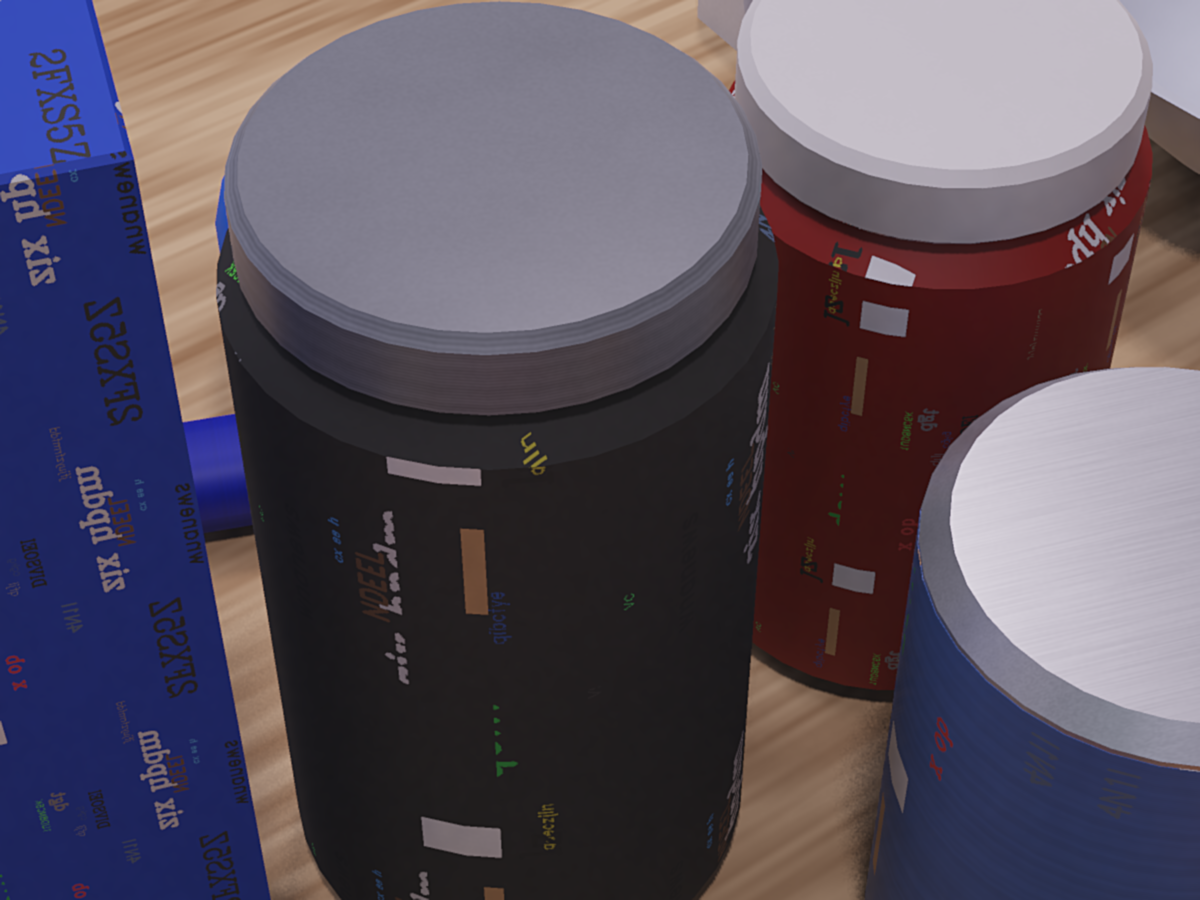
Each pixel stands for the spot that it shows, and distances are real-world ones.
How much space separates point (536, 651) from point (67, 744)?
0.067 meters

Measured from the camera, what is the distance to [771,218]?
38.3cm

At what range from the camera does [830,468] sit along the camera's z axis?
409 mm

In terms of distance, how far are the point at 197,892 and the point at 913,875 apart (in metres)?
0.109

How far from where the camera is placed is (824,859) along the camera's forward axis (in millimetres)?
429

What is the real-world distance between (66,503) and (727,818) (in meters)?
0.162

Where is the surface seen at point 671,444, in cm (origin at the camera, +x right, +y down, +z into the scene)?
(1.0, -0.1, 32.5)

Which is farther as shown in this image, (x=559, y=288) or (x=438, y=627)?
(x=438, y=627)

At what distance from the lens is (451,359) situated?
1.005ft

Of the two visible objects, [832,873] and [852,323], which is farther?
[832,873]

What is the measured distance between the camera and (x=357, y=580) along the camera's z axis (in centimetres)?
34.1

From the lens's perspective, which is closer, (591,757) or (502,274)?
(502,274)

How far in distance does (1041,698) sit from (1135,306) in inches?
8.86

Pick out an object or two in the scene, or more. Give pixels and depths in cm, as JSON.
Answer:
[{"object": "jar", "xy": [922, 269], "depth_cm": 37.3}]

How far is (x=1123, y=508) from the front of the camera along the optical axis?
1.113 feet

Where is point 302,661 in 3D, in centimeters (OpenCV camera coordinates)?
(-4.6, 3.2, 37.0)

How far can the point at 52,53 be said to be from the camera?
0.883ft

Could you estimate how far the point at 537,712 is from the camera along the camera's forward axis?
0.355 metres
